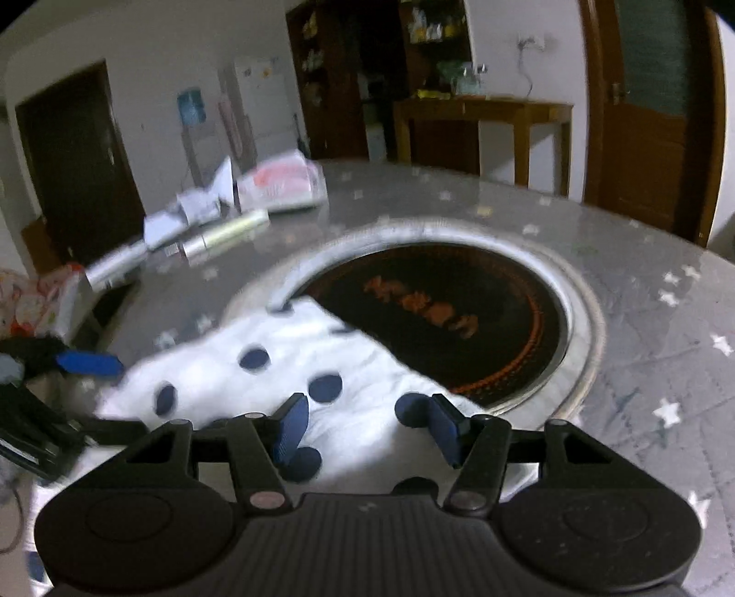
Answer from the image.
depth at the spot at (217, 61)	2597 millimeters
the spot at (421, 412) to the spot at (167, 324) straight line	275 millimeters
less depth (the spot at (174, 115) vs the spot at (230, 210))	The spot at (230, 210)
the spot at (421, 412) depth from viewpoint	140 millimeters
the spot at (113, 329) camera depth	309 millimeters
